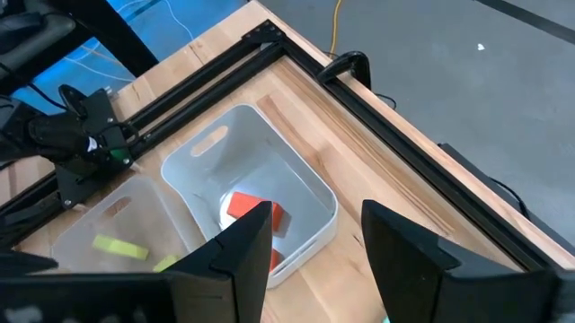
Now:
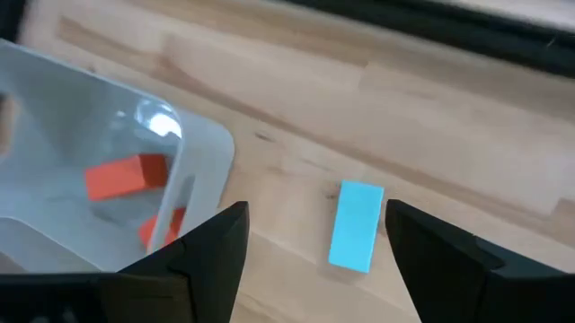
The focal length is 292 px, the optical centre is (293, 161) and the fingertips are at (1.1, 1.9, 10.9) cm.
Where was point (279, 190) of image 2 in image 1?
[350, 281]
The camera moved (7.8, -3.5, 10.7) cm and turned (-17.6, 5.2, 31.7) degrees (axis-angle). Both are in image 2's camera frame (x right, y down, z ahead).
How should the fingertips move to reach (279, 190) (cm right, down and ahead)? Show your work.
Same point in image 1: (350, 281)
Lens distortion: small
With the camera's turn undone = (350, 281) rotated by (17.6, -5.2, -31.7) degrees = (349, 152)
Shift in x = 349 - 279 = 70 px
Pixels from centre = 349 - 293 = 56 px
Depth = (focal length * move right - pixels from centre * move ahead) / shift = (292 * 7.8 - 56 * 10.7) / 70 = (2277.6 - 599.2) / 70 = 1678.4 / 70 = 24.0 cm
Right of the camera = (x - centre x) * depth / focal length = (279 - 293) * 24.0 / 292 = -1.2 cm
Down from the camera = (y - centre y) * depth / focal length = (190 - 161) * 24.0 / 292 = 2.4 cm
Offset = (right, down, depth) - fingertips = (-1.2, 2.4, 24.0) - (1.1, 1.9, 10.9) = (-2.3, 0.5, 13.1) cm
Between the fingers? no
